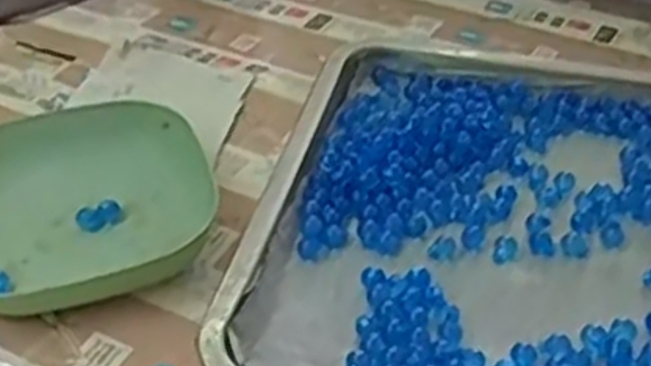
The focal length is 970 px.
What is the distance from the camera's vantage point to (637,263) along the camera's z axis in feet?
1.68

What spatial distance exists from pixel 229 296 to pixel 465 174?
17.2 centimetres

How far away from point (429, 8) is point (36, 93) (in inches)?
11.93

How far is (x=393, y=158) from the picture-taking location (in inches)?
21.80

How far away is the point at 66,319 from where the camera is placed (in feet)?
1.56

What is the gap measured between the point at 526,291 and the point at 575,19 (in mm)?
318

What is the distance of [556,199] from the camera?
54.8 cm

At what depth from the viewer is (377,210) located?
529mm

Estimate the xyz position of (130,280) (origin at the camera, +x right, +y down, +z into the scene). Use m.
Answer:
(-0.099, 0.050, 0.493)

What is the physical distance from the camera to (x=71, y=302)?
48.2 cm

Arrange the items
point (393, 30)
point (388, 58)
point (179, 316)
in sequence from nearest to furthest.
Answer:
point (179, 316), point (388, 58), point (393, 30)

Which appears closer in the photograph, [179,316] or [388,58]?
[179,316]

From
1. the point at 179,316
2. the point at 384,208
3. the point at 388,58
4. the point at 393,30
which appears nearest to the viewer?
the point at 179,316

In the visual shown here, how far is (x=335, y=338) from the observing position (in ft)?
1.52

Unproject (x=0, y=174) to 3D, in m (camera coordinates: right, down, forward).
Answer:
(-0.180, -0.005, 0.535)

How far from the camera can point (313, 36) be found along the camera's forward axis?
70.6 cm

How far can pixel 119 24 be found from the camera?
0.70 metres

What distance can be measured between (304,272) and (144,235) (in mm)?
91

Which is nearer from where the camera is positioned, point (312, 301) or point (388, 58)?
point (312, 301)

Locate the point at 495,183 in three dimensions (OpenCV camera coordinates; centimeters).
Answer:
(9.8, 0.1, 56.1)

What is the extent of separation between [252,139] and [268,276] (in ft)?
0.44

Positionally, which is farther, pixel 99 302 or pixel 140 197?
pixel 140 197

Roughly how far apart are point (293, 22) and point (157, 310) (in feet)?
1.02
